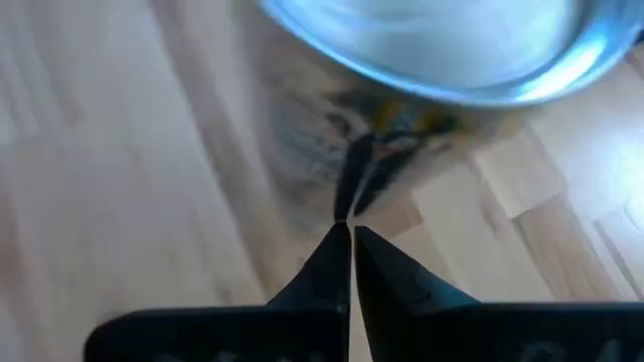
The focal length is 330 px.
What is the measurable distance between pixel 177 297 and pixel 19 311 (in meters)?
0.064

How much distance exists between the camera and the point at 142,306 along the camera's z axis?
143mm

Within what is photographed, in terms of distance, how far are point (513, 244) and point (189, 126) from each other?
0.180m

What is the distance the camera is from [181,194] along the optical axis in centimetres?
15.8

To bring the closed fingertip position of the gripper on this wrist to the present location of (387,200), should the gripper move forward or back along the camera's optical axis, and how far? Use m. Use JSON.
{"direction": "forward", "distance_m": 0.060}

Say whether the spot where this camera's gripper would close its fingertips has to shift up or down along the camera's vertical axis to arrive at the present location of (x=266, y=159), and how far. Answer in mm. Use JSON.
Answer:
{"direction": "up", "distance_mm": 30}

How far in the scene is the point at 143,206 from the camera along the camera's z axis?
6.06 inches

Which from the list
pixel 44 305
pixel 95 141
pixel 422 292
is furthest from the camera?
pixel 95 141

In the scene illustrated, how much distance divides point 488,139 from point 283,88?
0.119 metres

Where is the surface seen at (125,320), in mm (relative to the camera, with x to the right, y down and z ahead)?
(-21, 14, 33)

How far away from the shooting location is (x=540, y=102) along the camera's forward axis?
0.640 ft

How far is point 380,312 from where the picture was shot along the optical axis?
0.072 meters

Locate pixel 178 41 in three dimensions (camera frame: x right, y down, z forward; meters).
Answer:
(-0.082, -0.077, 0.178)

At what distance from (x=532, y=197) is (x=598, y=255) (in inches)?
1.81

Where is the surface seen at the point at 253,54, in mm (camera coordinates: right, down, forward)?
(-42, -71, 182)

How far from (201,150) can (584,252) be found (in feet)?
0.689

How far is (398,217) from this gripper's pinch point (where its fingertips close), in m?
0.064

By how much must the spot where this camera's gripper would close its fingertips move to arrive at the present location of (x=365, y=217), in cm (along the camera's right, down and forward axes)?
(0.9, -0.1, 5.6)

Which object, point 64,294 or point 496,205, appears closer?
point 64,294

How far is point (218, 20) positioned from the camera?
185 mm

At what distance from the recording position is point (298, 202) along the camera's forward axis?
0.163 meters

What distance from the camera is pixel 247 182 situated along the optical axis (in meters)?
0.163

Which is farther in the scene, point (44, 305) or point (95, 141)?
point (95, 141)

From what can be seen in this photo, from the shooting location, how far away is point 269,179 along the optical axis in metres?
0.165

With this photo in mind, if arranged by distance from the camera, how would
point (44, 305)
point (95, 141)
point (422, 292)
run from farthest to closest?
1. point (95, 141)
2. point (44, 305)
3. point (422, 292)

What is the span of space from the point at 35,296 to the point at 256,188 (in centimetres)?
10.4

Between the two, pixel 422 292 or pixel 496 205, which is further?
pixel 496 205
